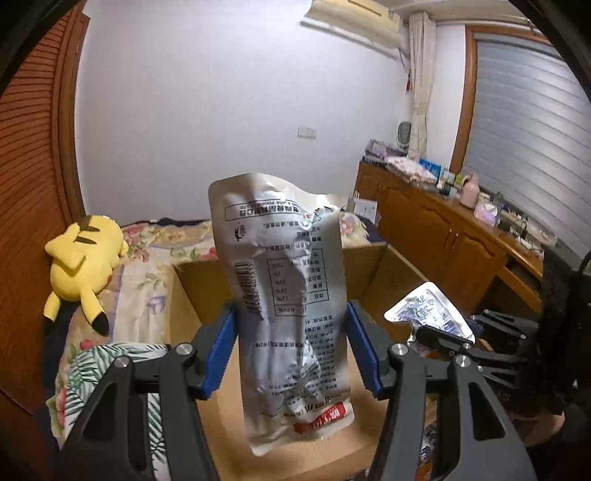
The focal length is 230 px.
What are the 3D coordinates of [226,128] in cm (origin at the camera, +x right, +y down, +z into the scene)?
(-50.2, -87.8, 148.9)

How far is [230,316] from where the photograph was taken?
0.101 meters

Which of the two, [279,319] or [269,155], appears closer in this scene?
[279,319]

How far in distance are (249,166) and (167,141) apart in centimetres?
70.1

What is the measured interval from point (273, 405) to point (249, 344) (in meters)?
0.036

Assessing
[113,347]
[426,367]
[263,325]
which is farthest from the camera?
[113,347]

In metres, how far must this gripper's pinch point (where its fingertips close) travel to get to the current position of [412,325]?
0.121

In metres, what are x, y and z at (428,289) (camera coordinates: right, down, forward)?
(0.133, 0.044, 0.195)

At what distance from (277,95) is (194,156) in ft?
2.591

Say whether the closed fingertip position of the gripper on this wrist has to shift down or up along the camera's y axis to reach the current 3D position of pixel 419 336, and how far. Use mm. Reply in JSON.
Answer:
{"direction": "down", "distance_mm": 43}

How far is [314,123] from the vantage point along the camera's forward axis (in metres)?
1.700

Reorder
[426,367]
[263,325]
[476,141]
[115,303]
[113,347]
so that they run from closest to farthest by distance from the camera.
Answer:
[426,367] → [263,325] → [113,347] → [115,303] → [476,141]

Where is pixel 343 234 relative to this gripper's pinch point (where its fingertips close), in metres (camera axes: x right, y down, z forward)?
(0.261, -0.094, 1.053)

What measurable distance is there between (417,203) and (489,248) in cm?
64.4

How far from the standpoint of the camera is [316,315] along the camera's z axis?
4.15 inches

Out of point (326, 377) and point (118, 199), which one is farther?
point (118, 199)

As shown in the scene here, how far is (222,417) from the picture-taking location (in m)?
0.194

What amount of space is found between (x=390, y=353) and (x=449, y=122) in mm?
2106

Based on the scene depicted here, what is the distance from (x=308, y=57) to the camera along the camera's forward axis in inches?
52.88

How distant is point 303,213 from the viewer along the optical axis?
104 mm

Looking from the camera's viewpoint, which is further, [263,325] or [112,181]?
[112,181]

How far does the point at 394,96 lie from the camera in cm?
173.1

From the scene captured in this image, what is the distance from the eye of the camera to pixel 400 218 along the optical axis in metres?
1.653

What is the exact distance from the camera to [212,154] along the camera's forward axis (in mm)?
1562

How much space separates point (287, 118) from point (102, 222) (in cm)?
149.7

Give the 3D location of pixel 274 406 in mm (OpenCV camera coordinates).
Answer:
(-10, 81, 94)

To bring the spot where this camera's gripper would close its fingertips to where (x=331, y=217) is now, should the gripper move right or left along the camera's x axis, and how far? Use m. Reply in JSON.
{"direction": "right", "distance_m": 0.018}
